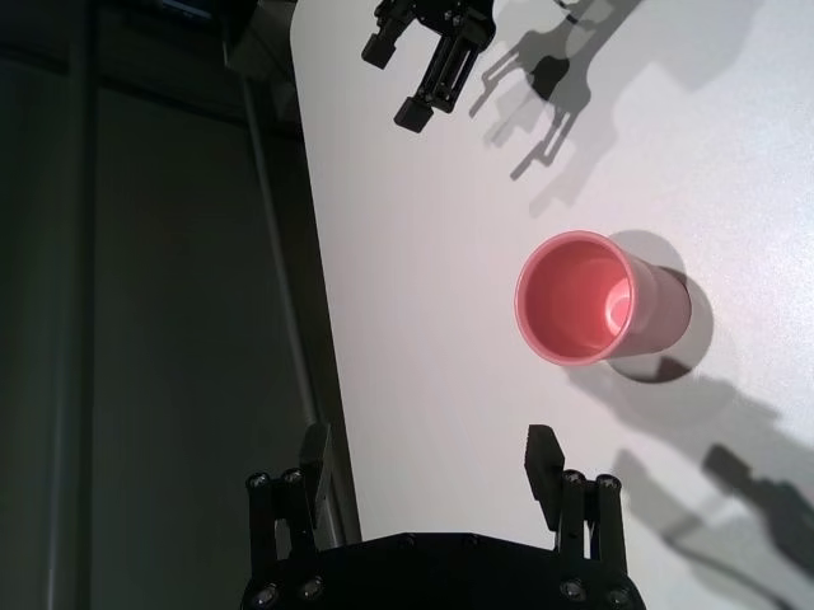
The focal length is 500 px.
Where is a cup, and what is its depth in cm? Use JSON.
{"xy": [592, 304], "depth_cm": 30.9}
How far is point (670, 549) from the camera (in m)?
0.28
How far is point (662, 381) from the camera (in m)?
0.29
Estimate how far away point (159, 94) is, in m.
1.29
